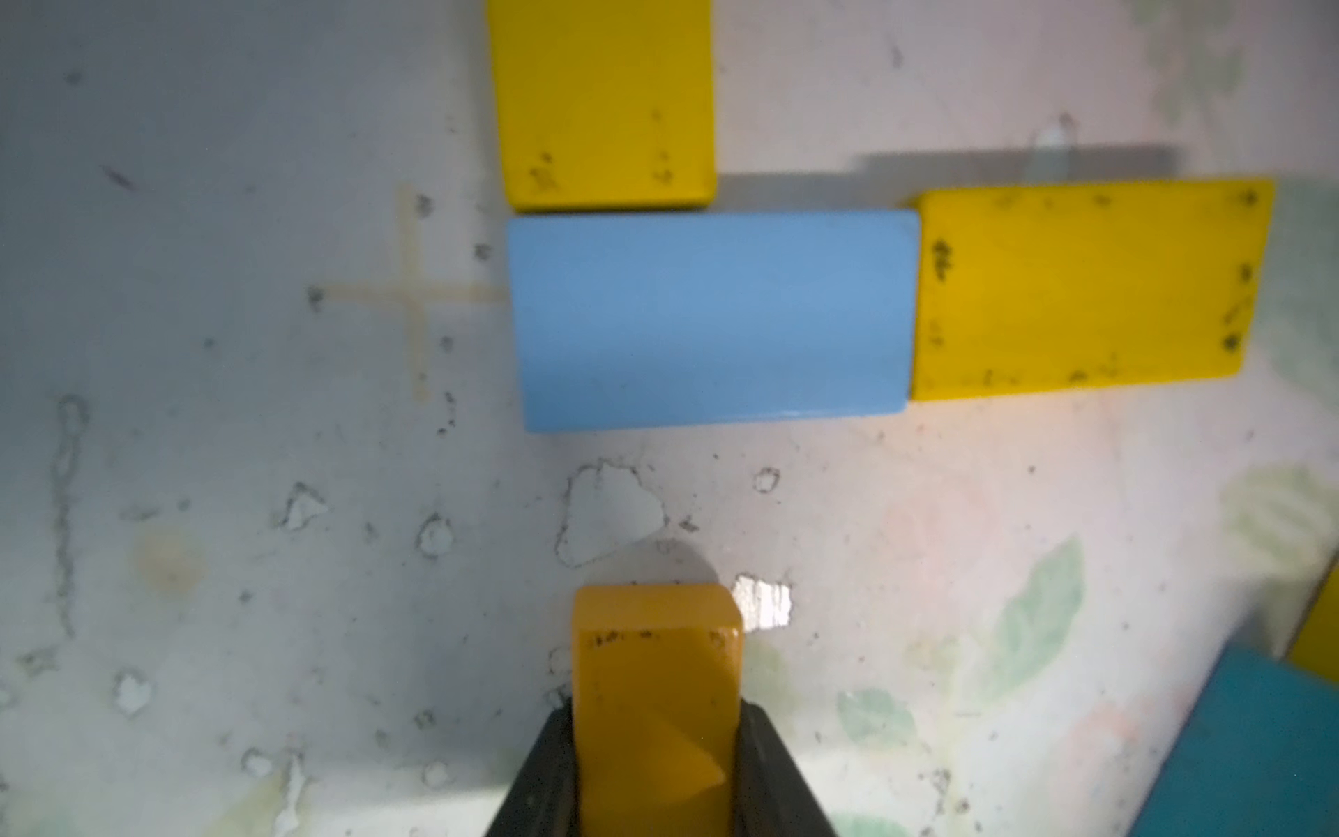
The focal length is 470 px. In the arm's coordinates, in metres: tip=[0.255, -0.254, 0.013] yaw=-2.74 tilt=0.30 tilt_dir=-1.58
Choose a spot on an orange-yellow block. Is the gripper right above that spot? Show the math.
Orange-yellow block: at (657, 637)
Spot straight below the gripper: (656, 710)
Error right in the image ≈ -0.001 m
Error up in the image ≈ 0.025 m
Image right, in the arm's axes = (cos(yaw), sin(yaw)) = (cos(-2.74), sin(-2.74)) = (-0.920, -0.391)
Image up, in the arm's axes = (-sin(yaw), cos(yaw)) = (0.391, -0.920)
Move = error right × image right + error up × image up = -0.001 × (-0.920, -0.391) + 0.025 × (0.391, -0.920) = (0.011, -0.023) m
New position = tip + move = (0.255, -0.254) + (0.011, -0.023) = (0.266, -0.277) m
Distance to move = √(0.011² + (-0.023)²) = 0.025 m
Lined up (within 0.02 m)? 0.025 ≥ 0.02, so no
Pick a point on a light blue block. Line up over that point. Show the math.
Light blue block: at (685, 318)
Spot straight below the gripper: (656, 710)
Error right in the image ≈ 0.003 m
Error up in the image ≈ 0.071 m
Image right, in the arm's axes = (cos(yaw), sin(yaw)) = (cos(-2.74), sin(-2.74)) = (-0.920, -0.391)
Image up, in the arm's axes = (-sin(yaw), cos(yaw)) = (0.391, -0.920)
Move = error right × image right + error up × image up = 0.003 × (-0.920, -0.391) + 0.071 × (0.391, -0.920) = (0.025, -0.066) m
New position = tip + move = (0.255, -0.254) + (0.025, -0.066) = (0.280, -0.320) m
Distance to move = √(0.025² + (-0.066)²) = 0.071 m
Already lined up (within 0.02 m)? 0.071 ≥ 0.02, so no
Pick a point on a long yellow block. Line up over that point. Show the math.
Long yellow block: at (602, 68)
Spot straight below the gripper: (656, 710)
Error right in the image ≈ -0.008 m
Error up in the image ≈ 0.101 m
Image right, in the arm's axes = (cos(yaw), sin(yaw)) = (cos(-2.74), sin(-2.74)) = (-0.920, -0.391)
Image up, in the arm's axes = (-sin(yaw), cos(yaw)) = (0.391, -0.920)
Move = error right × image right + error up × image up = -0.008 × (-0.920, -0.391) + 0.101 × (0.391, -0.920) = (0.047, -0.090) m
New position = tip + move = (0.255, -0.254) + (0.047, -0.090) = (0.302, -0.344) m
Distance to move = √(0.047² + (-0.090)²) = 0.102 m
Already lined up (within 0.02 m)? 0.102 ≥ 0.02, so no
